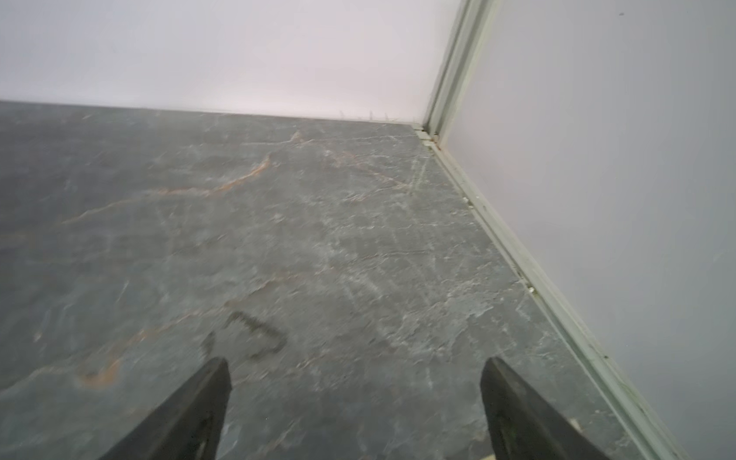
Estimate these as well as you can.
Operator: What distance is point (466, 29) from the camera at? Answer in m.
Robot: 0.401
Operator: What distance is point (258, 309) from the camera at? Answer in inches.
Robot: 8.1
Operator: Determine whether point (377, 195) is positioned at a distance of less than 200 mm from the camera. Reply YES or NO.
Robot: NO
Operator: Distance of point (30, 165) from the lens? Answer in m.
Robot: 0.246
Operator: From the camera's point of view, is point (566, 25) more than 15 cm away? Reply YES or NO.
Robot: YES
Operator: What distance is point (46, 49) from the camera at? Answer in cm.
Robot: 30.5
